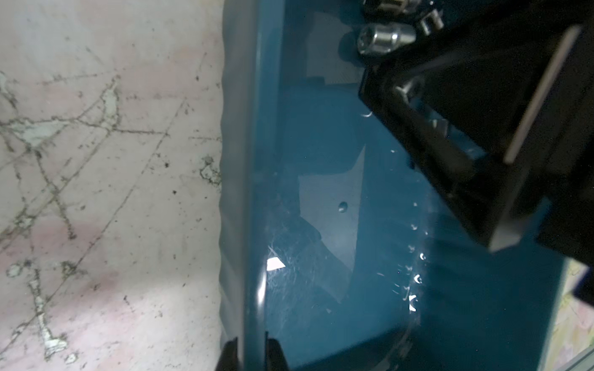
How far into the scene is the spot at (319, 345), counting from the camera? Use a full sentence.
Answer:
In this image, the depth of the spot at (319, 345) is roughly 170 millimetres.
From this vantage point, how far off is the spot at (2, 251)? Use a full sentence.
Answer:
Along the camera's viewing axis, the spot at (2, 251) is 83 millimetres out.
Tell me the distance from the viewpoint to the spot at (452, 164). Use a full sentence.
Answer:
Seen from the camera, the spot at (452, 164) lies at a depth of 98 millimetres.
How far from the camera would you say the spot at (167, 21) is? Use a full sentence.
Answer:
Measured from the camera, the spot at (167, 21) is 104 millimetres away.
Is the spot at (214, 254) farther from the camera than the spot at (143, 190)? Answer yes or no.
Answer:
yes
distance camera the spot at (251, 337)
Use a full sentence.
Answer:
The spot at (251, 337) has a depth from the camera of 68 millimetres.
